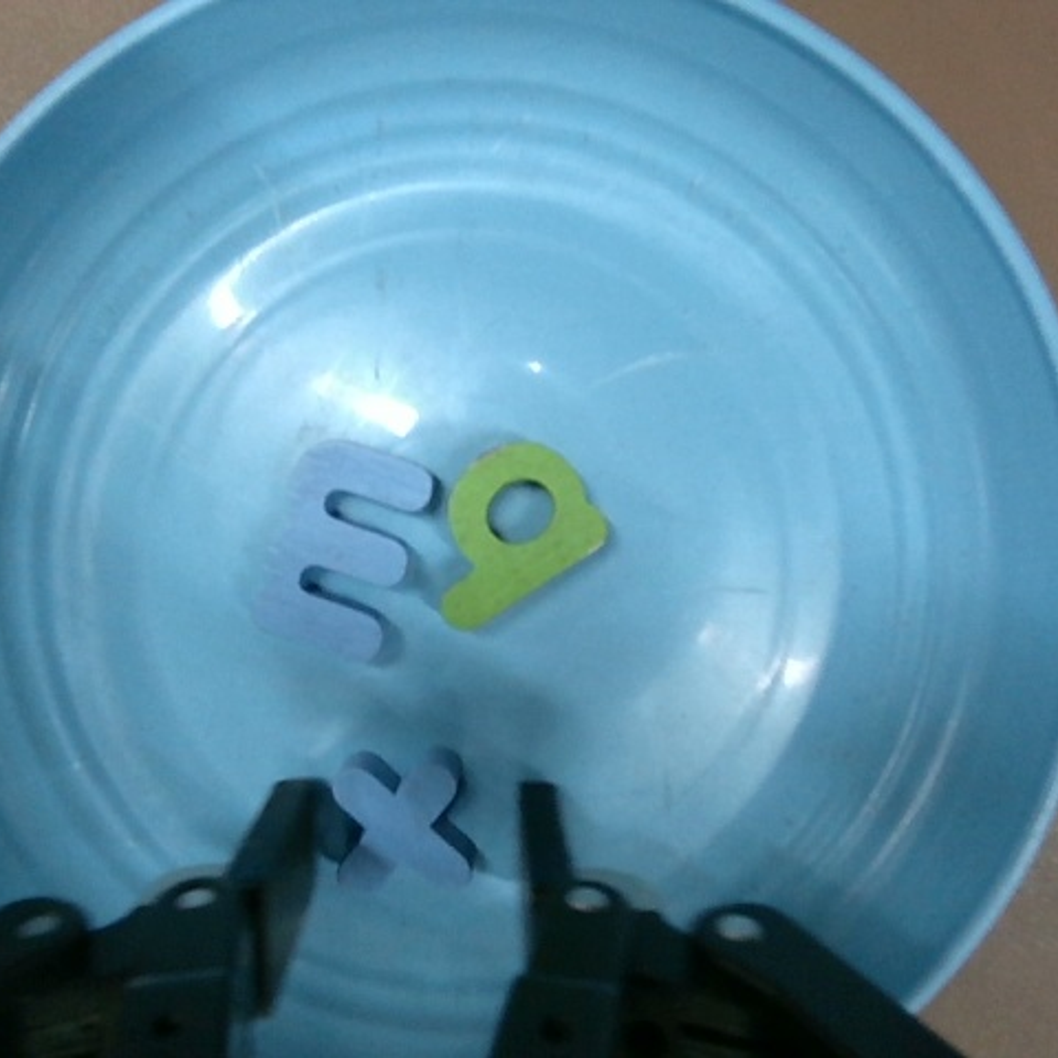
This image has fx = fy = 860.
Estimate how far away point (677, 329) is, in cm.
15.2
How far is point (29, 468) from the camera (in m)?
0.15
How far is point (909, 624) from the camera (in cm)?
14.7
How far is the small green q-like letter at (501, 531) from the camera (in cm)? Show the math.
Actual size ≈ 2.4 cm
Edge pixels: (464, 474), (539, 588)
Size in the image = √((539 - 464)² + (588 - 474)²) = 136 px
Depth = focal length · actual size / size in the image = 860 · 2.4 / 136 = 15.2 cm
